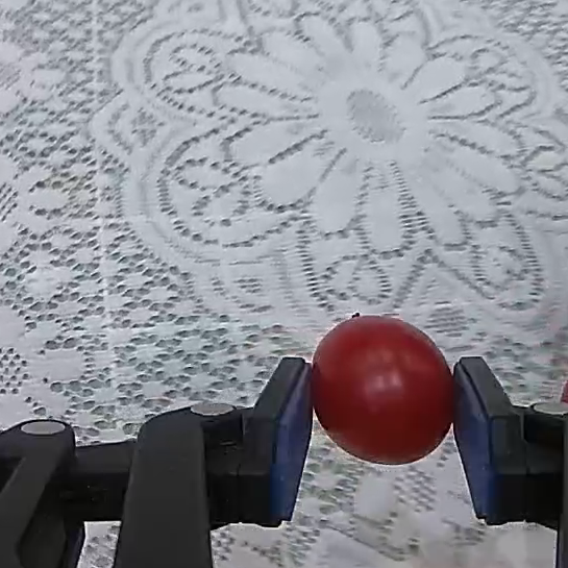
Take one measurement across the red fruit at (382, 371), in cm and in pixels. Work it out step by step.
Physical size ≈ 2.9 cm
Edges: (382, 317), (382, 463)
Apparent size = 463 - 317 = 146 px
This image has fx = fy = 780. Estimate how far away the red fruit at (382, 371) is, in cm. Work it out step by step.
Depth = focal length · physical size / apparent size = 780 · 2.9 / 146 = 15.5 cm
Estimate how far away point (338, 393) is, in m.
0.147
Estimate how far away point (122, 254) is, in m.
0.291
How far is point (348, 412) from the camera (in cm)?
14.5
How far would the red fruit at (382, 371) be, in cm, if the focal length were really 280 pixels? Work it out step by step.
Depth = focal length · physical size / apparent size = 280 · 2.9 / 146 = 5.6 cm
